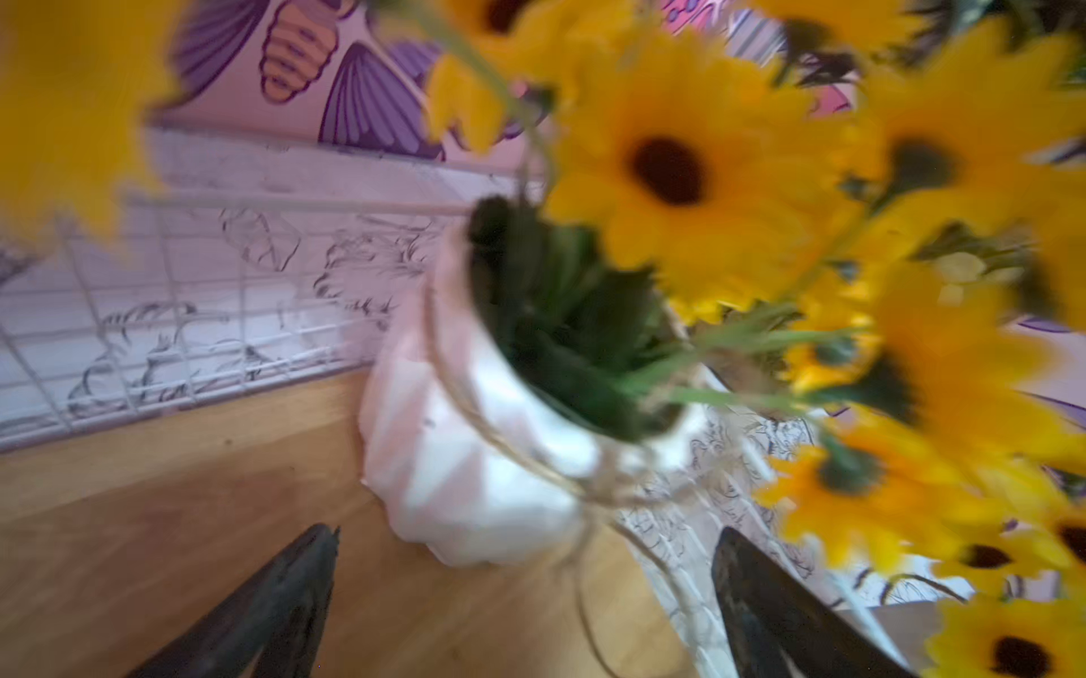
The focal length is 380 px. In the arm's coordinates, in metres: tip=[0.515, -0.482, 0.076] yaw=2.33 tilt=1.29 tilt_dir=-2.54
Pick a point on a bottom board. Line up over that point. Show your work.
Bottom board: at (176, 528)
Going straight down, the gripper lands at: (455, 591)
Gap right in the picture: about -0.080 m
Gap up in the picture: about 0.004 m
Picture right, in the arm's axes = (cos(yaw), sin(yaw)) = (cos(2.33), sin(2.33)) = (-0.688, 0.725)
Picture up, in the arm's axes = (-sin(yaw), cos(yaw)) = (-0.725, -0.688)
Move = gap right * picture right + gap up * picture up = -0.080 * (-0.688, 0.725) + 0.004 * (-0.725, -0.688) = (0.052, -0.061) m
New position = tip + move = (0.515, -0.482) + (0.052, -0.061) = (0.567, -0.543) m
Distance to move = sqrt(0.052^2 + (-0.061)^2) = 0.080 m
Already lined up (within 0.02 m)? 0.080 >= 0.02, so no
